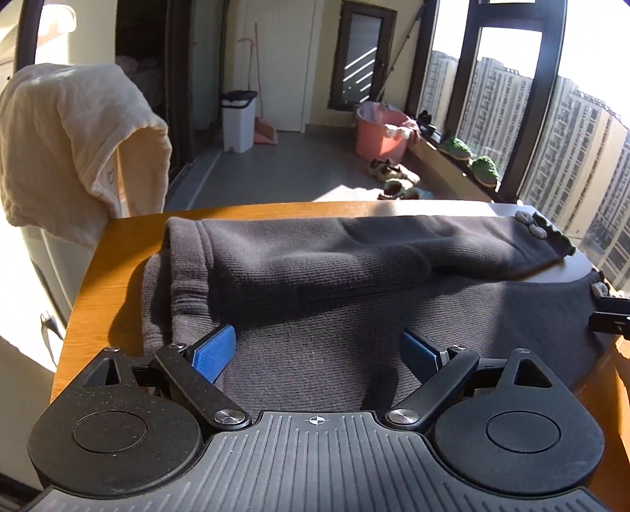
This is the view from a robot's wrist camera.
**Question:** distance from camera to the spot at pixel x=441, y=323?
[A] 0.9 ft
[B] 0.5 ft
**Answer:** B

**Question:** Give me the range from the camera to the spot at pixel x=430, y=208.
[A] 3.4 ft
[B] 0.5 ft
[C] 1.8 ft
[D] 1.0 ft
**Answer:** D

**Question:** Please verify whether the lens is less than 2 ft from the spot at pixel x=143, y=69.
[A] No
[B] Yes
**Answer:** A

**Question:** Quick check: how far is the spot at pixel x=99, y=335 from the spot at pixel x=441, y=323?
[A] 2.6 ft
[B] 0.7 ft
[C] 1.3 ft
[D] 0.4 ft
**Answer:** B

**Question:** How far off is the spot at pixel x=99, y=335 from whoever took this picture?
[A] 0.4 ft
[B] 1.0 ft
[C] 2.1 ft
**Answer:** A

